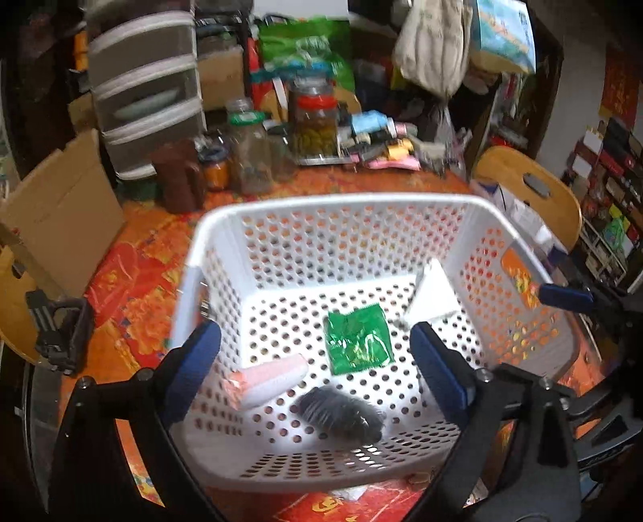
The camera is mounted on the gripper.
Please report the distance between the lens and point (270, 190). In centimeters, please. The depth is 44.3 cm.
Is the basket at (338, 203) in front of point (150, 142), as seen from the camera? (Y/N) Y.
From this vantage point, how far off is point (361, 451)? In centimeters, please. Approximately 14.2 cm.
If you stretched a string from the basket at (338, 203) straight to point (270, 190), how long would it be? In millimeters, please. My estimate is 256 mm.
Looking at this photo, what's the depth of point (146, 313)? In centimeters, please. Roughly 26.0 cm.
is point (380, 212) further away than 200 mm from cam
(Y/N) Y.
